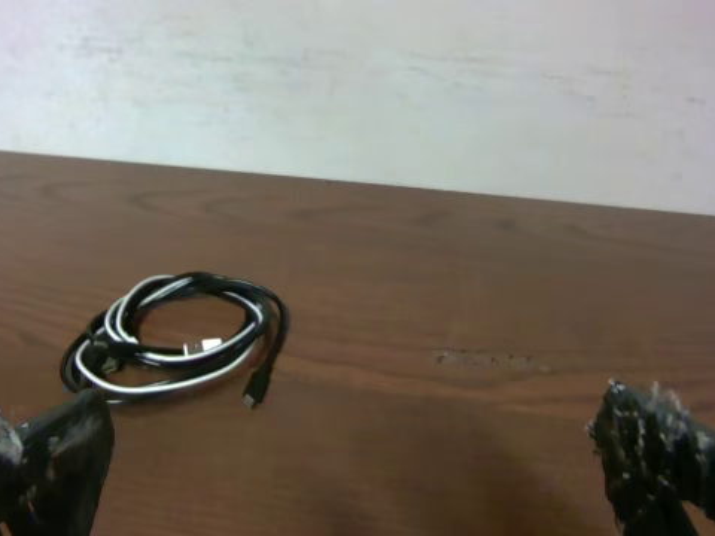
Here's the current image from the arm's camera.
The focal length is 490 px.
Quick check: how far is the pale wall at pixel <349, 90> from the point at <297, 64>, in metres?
0.066 m
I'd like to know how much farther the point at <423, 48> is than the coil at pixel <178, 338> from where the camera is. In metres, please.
0.175 m
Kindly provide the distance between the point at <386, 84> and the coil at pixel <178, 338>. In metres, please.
0.368 m
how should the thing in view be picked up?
grip the whole bundle gently, without yanking the connectors
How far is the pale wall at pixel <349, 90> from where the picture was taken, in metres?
0.560 m
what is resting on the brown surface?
a coiled bundle of black and white cables is on it.
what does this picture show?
a loose coil of black and white cables lies on a brown wood-grain surface, with a pale wall-like area behind it and two dark, worn gripper fingers at the bottom corners.
